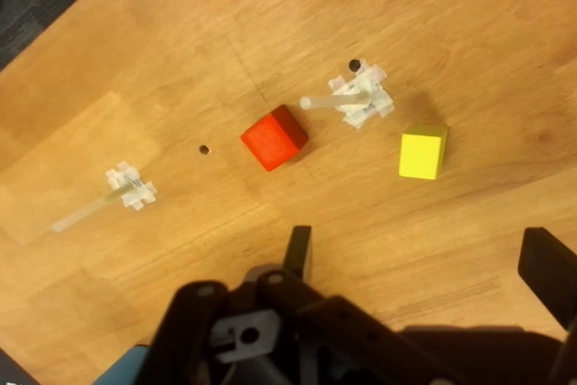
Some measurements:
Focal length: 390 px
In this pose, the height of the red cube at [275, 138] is 29 mm.
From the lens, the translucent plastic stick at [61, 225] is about 309 mm away.
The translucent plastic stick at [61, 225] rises 96 mm from the work surface.
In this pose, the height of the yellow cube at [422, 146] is 32 mm.
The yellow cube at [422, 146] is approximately 31 mm in width.
